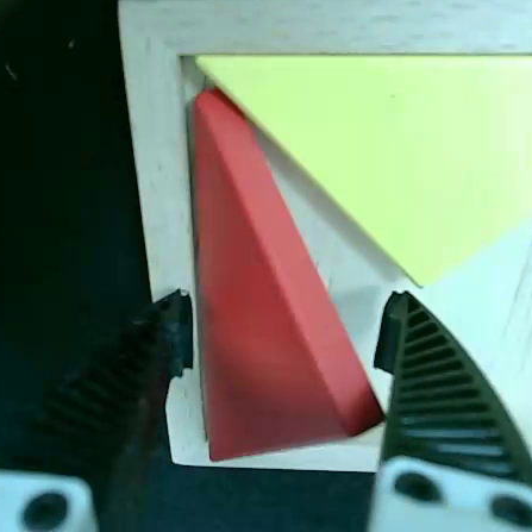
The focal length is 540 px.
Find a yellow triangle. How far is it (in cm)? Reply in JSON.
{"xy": [412, 139], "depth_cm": 10.8}
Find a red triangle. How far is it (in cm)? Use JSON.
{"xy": [251, 319], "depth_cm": 11.7}
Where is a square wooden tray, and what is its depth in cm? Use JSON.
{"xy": [329, 18], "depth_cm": 9.9}
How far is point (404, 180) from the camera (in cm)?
11.2
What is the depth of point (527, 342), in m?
0.14
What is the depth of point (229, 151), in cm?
10.8
